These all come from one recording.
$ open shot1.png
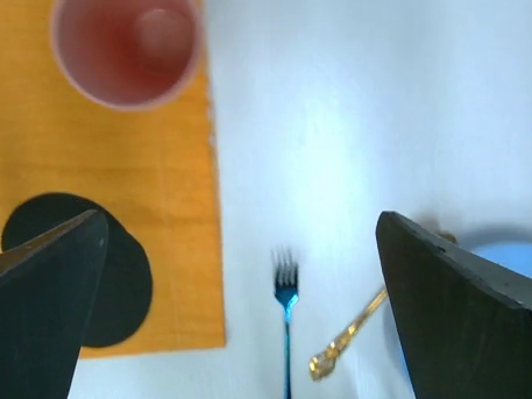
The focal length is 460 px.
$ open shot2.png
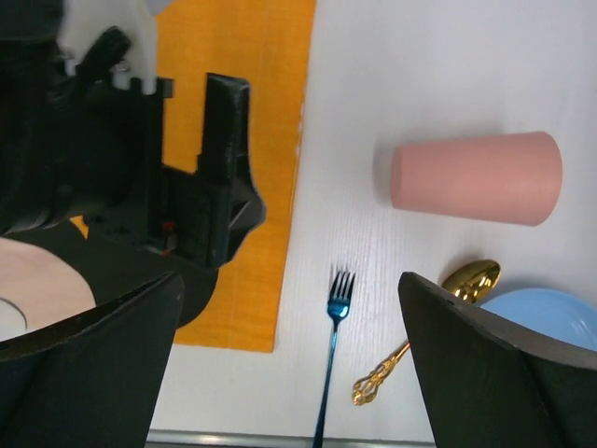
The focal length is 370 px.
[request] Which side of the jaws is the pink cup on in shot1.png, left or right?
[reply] left
